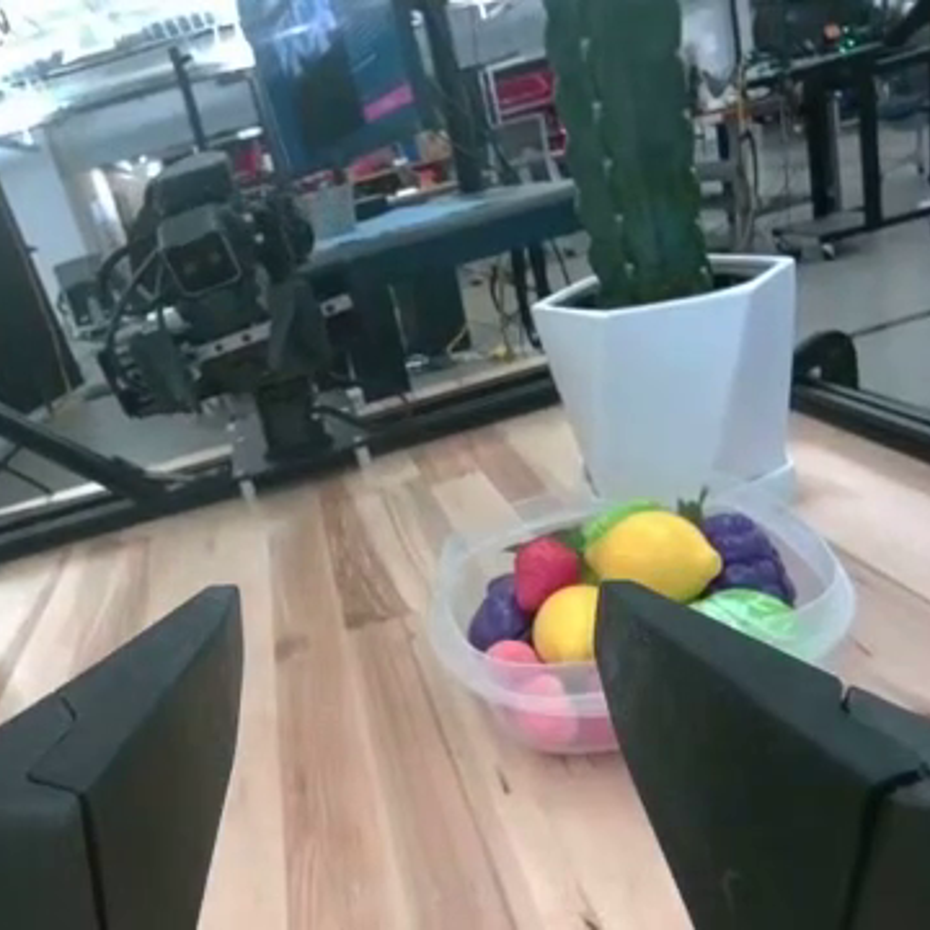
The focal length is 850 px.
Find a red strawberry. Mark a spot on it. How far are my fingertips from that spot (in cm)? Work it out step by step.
Where the fingertips would meet: pixel (422, 614), depth ≈ 10.9 cm
Red strawberry: pixel (548, 564), depth ≈ 39.2 cm
Forward = object depth - fingertip depth = 39.2 - 10.9 = 28.3 cm
Right of the fingertips ≈ 8.6 cm
Down from the fingertips ≈ 2.5 cm
Straight-line distance = √(forward² + right² + down²) = √(28.3² + 8.6² + 2.5²) = 29.7 cm
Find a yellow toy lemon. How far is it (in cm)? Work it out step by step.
Location: (657, 554)
Opposite edges: (602, 536), (719, 569)
Apparent span = √((719 - 602)² + (569 - 536)²) = 122 px
Physical span ≈ 4.9 cm
Depth = focal length · physical span / apparent span = 850 · 4.9 / 122 = 34.1 cm
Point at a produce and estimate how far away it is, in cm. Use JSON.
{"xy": [502, 621], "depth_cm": 39.5}
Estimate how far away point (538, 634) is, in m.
0.372
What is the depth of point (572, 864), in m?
0.301
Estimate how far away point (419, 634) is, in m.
0.470
